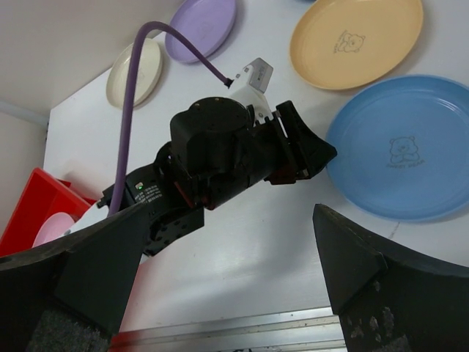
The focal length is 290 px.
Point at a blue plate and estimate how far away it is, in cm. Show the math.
Location: (399, 136)
Edge pixels: (397, 78), (397, 219)
Size in pixels = 219 - 78 = 141 px
Physical size ≈ 19.7 cm
Depth = focal length * physical size / size in pixels = 290 * 19.7 / 141 = 40.5 cm
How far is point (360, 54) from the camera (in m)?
0.46
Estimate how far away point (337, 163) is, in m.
0.42
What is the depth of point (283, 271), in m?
0.43
